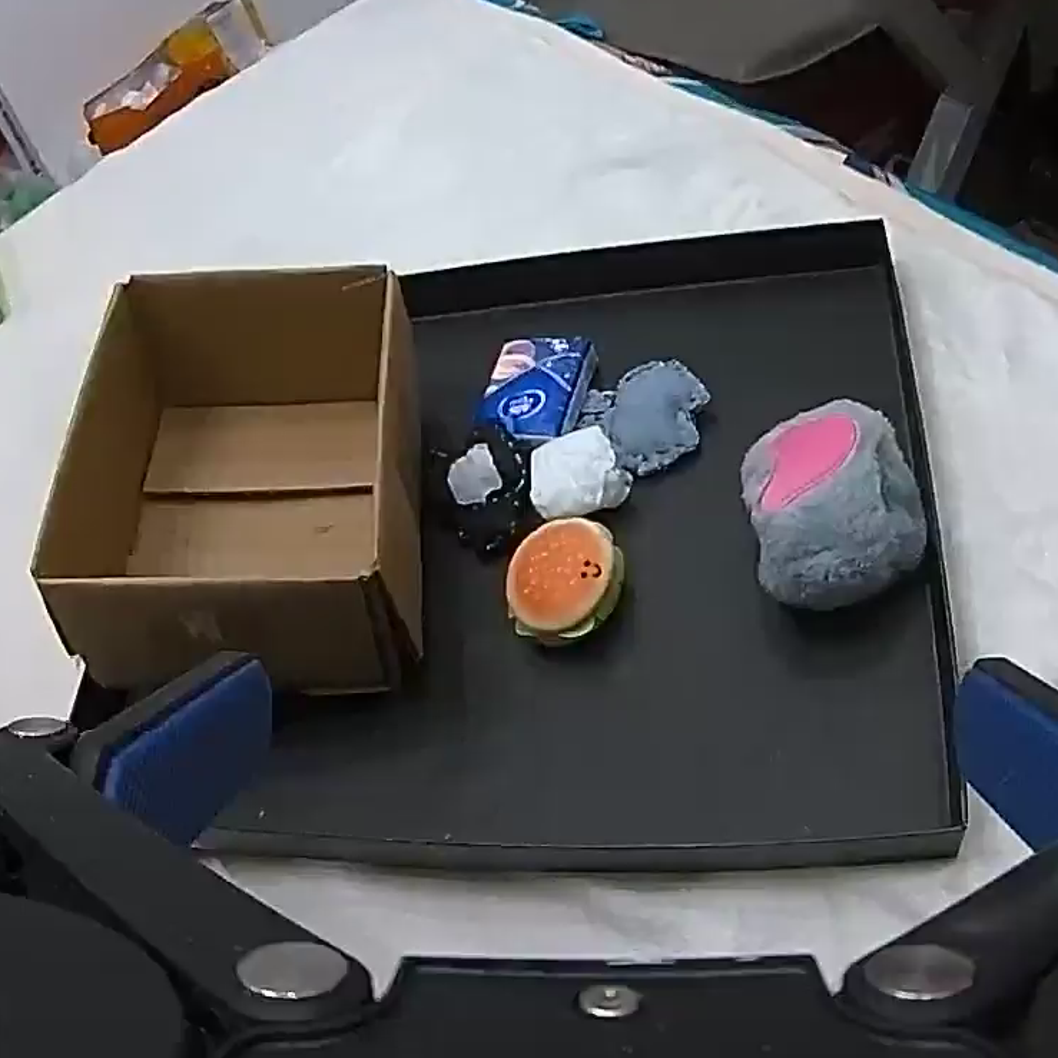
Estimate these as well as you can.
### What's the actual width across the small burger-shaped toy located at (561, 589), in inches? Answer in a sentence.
The breadth of the small burger-shaped toy located at (561, 589) is about 1.9 inches.

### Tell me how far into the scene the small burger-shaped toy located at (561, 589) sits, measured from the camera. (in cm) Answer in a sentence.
Relative to the camera, the small burger-shaped toy located at (561, 589) sits at a depth of 42.7 centimeters.

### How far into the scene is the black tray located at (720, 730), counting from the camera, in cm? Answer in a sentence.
The z-distance from the camera to the black tray located at (720, 730) is 39.7 centimeters.

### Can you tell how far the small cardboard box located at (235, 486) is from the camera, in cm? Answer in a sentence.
Seen from the camera, the small cardboard box located at (235, 486) lies at a depth of 50.5 centimeters.

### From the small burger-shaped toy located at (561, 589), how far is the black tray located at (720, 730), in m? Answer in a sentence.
The direct distance between the small burger-shaped toy located at (561, 589) and the black tray located at (720, 730) works out to 0.086 meters.

